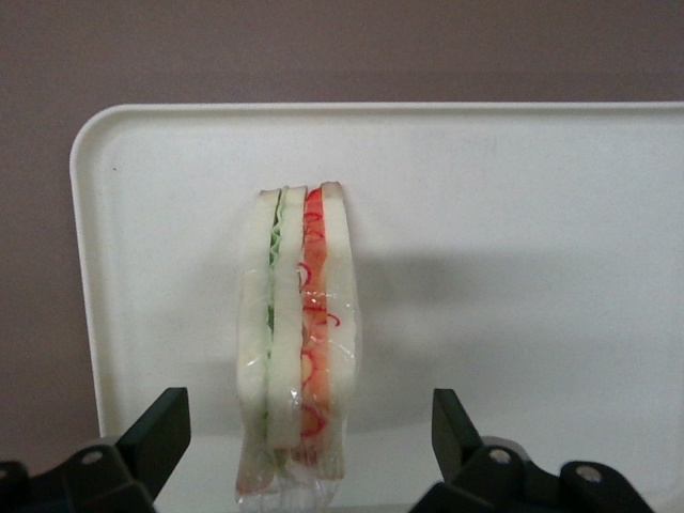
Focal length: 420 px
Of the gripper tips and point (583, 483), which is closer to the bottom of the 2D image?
Point (583, 483).
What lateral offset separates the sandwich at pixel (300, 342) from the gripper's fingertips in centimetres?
Left 0.5 cm.
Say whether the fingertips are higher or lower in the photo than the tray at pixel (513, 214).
Lower.
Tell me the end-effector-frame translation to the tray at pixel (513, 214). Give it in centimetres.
Right 11.2 cm; up 6.6 cm; forward 9.2 cm.
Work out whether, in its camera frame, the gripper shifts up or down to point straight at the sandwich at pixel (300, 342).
Up.
